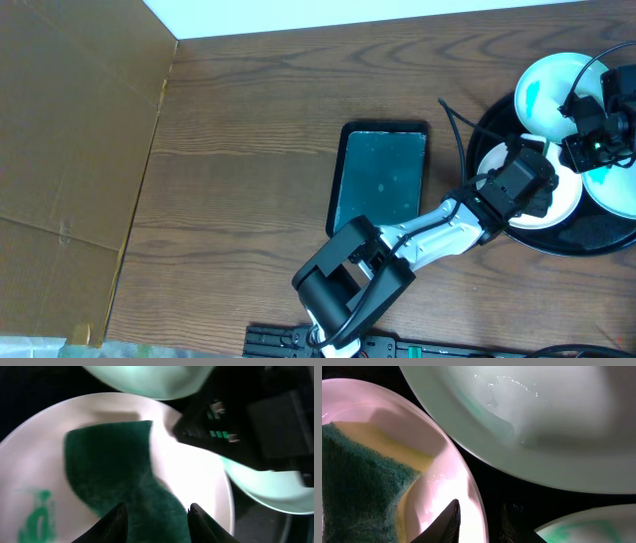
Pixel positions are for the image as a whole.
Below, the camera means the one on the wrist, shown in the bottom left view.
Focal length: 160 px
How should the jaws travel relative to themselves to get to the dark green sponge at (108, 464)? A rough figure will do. Left: 4 centimeters, up: 1 centimeter, forward: 4 centimeters.
